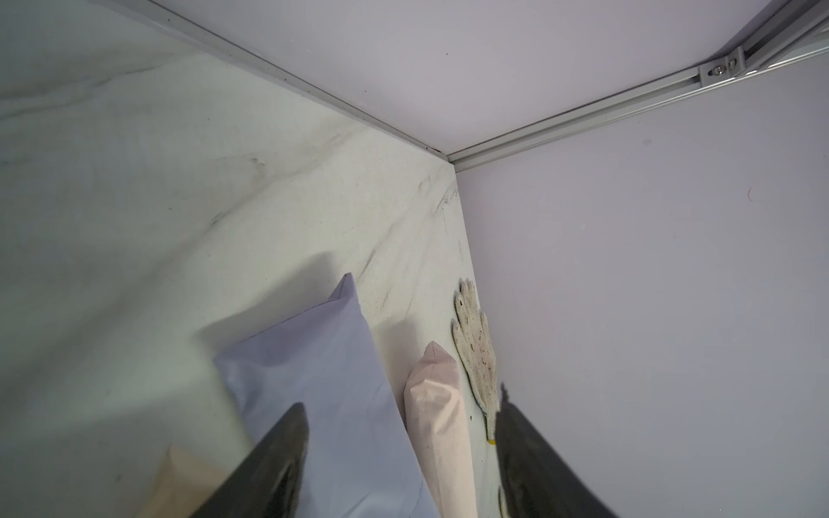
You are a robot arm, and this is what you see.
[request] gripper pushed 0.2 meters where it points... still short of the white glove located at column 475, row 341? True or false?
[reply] True.
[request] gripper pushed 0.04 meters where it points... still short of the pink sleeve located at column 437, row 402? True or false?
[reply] True.
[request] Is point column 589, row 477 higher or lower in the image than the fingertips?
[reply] Lower.
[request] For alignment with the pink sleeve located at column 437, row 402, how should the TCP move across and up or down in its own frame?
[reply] Right: 0.022 meters, then down: 0.102 meters.
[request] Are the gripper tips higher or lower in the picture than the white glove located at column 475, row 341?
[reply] Lower.
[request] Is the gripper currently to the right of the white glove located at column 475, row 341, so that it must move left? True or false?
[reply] False.
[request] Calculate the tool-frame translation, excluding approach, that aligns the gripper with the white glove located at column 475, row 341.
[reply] Right: 0.099 meters, then down: 0.212 meters.
